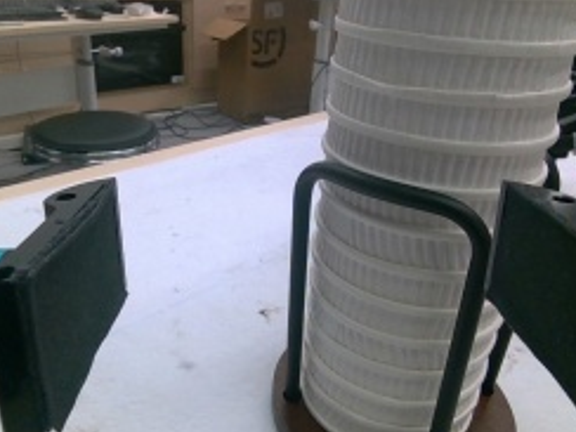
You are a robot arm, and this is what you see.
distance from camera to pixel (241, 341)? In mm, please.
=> Maybe 277 millimetres.
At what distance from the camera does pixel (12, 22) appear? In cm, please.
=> About 132.5 centimetres from the camera.
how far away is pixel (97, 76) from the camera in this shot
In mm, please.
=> I'd estimate 2483 millimetres.
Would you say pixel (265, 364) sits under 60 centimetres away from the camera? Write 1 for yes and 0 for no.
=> 1
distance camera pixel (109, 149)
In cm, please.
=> That's 115.1 centimetres.
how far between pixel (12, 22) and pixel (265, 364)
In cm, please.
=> I get 142.5 centimetres.
